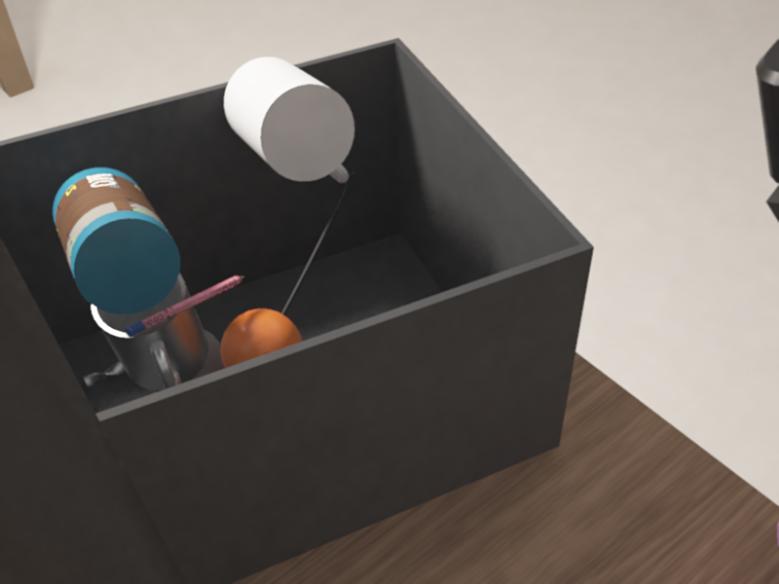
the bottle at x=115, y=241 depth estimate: 57.9 cm
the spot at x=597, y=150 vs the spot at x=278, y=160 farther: The spot at x=597, y=150
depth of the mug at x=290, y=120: 65.5 cm
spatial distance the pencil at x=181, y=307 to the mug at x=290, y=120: 15.6 cm
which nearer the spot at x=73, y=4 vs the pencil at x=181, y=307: The pencil at x=181, y=307
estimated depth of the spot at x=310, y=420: 57.4 cm
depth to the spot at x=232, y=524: 61.2 cm
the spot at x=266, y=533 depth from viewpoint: 63.7 cm
